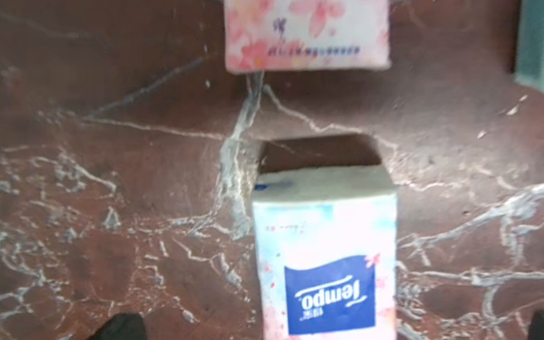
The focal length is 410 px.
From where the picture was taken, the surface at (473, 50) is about 14.6 cm away.
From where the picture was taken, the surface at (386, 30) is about 12.0 cm away.
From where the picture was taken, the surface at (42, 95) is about 16.4 cm away.
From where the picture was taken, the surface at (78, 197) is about 17.9 cm away.
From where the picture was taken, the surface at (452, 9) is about 14.1 cm away.
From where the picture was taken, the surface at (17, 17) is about 15.3 cm away.
